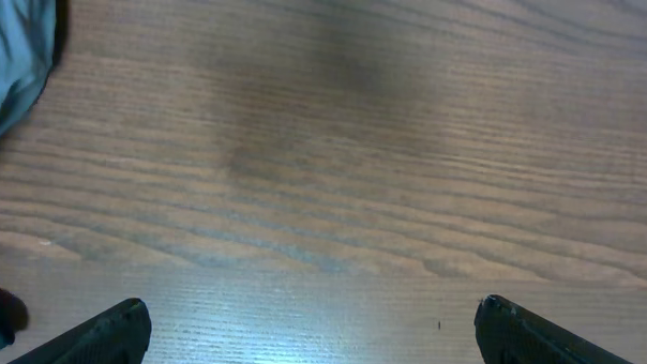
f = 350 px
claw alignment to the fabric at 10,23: left 18 centimeters and up 7 centimeters
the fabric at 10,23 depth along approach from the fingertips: 15 centimeters
